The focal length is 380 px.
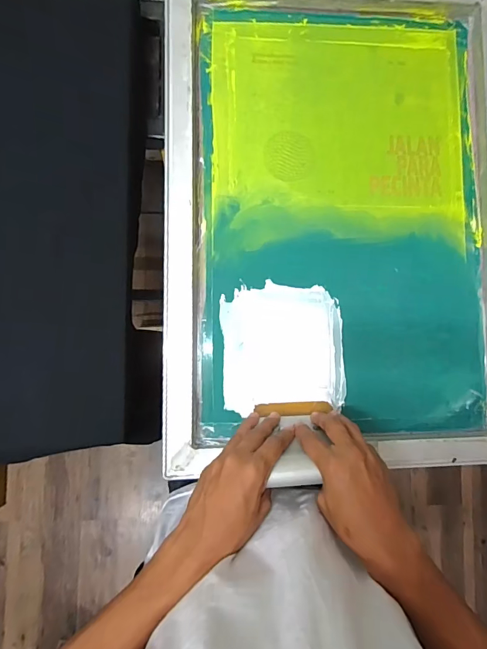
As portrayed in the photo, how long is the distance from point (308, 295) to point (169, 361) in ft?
0.652

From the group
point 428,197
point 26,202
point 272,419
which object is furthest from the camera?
point 26,202

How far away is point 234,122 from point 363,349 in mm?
358

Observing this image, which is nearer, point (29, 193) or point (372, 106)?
point (372, 106)

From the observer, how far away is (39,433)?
558mm

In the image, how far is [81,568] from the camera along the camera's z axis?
52.48 inches

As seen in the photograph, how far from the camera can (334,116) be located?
1.712 ft

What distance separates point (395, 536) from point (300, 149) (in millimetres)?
474

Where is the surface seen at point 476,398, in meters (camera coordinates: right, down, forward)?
(0.320, 0.100, 0.493)

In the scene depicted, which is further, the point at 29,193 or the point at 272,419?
the point at 29,193

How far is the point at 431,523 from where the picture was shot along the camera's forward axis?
1304 mm

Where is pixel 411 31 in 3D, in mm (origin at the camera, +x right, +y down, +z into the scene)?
(246, -427, 528)

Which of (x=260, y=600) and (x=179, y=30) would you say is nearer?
(x=260, y=600)

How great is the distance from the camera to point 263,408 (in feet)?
1.580

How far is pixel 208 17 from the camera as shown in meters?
0.537

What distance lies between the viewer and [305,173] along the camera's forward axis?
518mm

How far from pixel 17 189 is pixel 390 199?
0.513 metres

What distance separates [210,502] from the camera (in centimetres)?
35.9

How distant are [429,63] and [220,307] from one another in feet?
1.517

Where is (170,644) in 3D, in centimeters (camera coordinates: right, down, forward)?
(-4.7, 21.6, 27.1)

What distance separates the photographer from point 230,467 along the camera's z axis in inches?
14.52

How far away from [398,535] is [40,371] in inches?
19.03

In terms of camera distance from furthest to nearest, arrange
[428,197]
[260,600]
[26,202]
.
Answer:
[26,202] → [428,197] → [260,600]
